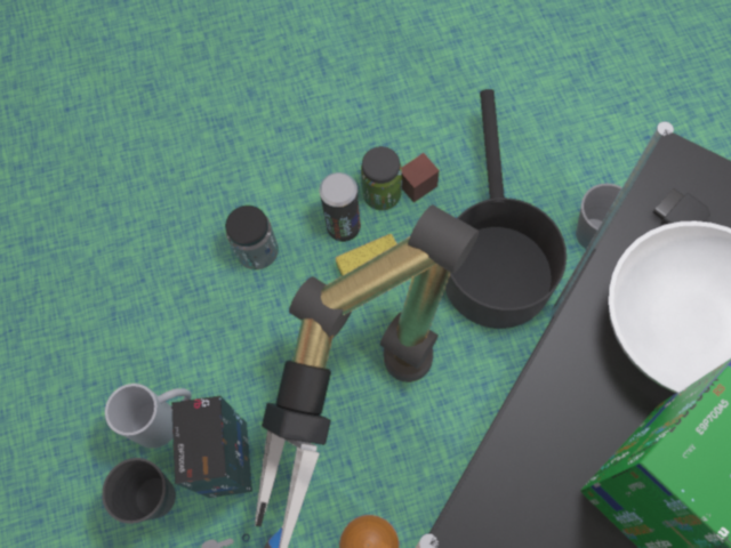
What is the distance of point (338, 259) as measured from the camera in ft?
3.873

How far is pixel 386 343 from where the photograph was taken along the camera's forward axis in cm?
104.9

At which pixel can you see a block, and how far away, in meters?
(419, 177), 1.199 meters

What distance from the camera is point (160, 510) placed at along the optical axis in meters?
1.024

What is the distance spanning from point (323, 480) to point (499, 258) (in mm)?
416

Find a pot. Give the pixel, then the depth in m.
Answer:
(506,249), 1.206 m

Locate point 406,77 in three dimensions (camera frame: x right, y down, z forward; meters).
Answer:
(0.068, -0.329, 1.327)

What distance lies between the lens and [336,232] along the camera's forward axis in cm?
118.9

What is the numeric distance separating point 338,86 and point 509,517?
35.74 inches

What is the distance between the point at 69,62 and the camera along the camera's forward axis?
1362 millimetres

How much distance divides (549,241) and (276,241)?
407 millimetres

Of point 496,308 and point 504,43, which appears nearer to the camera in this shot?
point 496,308

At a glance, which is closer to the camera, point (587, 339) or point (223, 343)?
point (587, 339)

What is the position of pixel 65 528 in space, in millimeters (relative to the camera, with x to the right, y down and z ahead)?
(-409, 347, 1088)

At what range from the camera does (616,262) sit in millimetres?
644

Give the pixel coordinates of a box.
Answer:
[210,448]

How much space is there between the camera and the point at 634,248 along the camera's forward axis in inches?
23.73

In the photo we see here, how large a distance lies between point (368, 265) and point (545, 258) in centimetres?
39.5

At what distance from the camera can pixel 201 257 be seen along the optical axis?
1224 mm

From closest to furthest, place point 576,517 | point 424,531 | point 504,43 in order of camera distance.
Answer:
point 576,517 < point 424,531 < point 504,43
